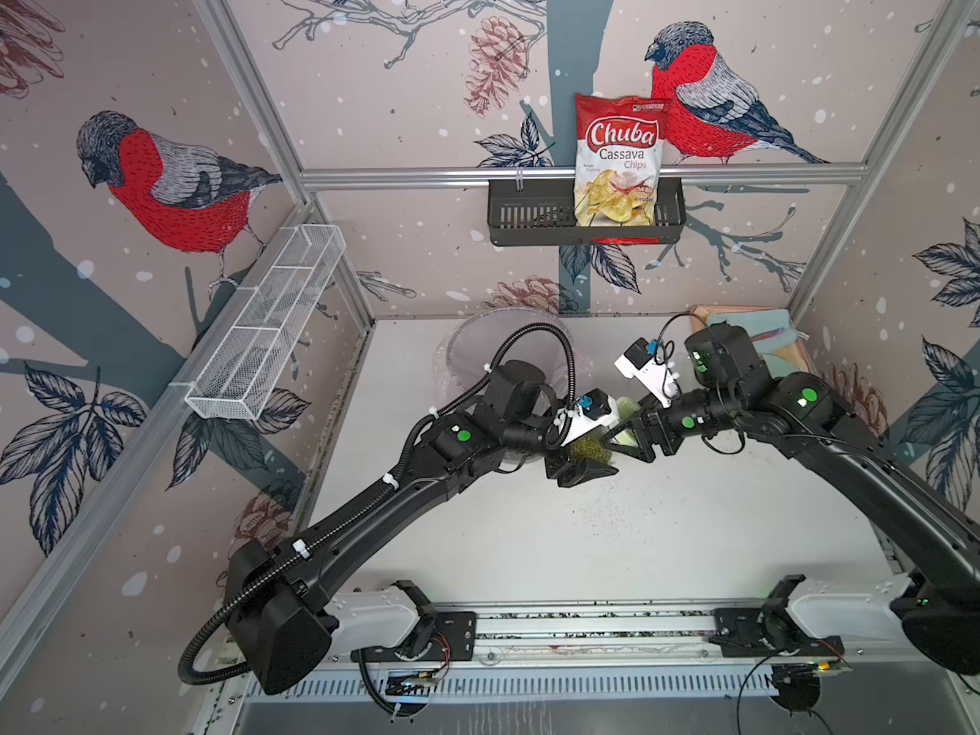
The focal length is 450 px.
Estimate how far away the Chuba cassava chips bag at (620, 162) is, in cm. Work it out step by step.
Endpoints: (618, 227), (622, 96)
True size ≈ 24.6 cm
Apparent size = sqrt((622 - 618)^2 + (227 - 96)^2) = 131 px
Distance from the camera = focal length * true size / apparent size = 450 * 24.6 / 131 = 84.5 cm
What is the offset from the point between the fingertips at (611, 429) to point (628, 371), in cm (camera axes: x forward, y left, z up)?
-5.8, -1.6, 8.8
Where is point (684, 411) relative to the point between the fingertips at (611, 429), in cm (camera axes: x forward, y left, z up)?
-9.0, -8.1, 3.8
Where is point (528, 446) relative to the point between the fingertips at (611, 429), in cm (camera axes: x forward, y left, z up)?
-5.3, 11.9, -1.3
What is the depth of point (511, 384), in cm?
54.1
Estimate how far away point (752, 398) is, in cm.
50.5
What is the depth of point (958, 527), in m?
0.407
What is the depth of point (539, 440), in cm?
60.6
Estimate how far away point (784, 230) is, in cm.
109.5
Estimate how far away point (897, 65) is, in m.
0.819
